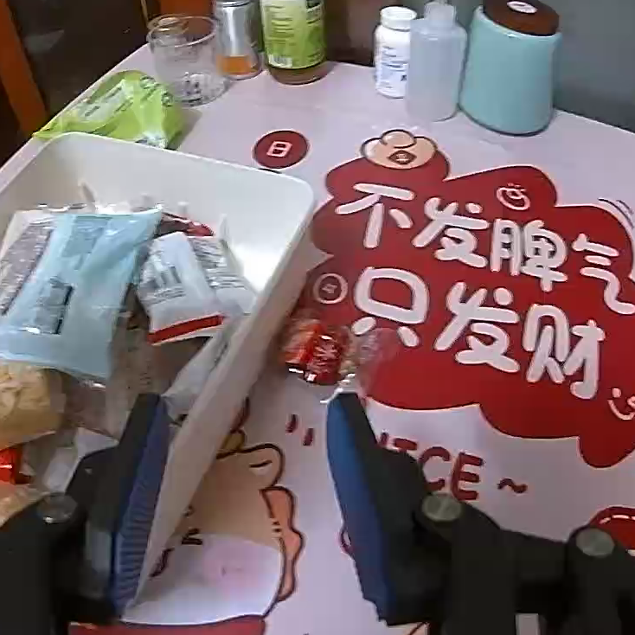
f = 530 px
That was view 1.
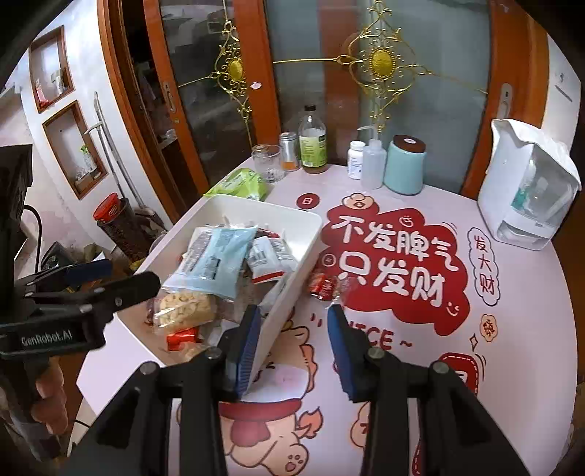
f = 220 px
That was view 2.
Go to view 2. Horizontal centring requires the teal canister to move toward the left.
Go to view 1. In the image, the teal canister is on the right.
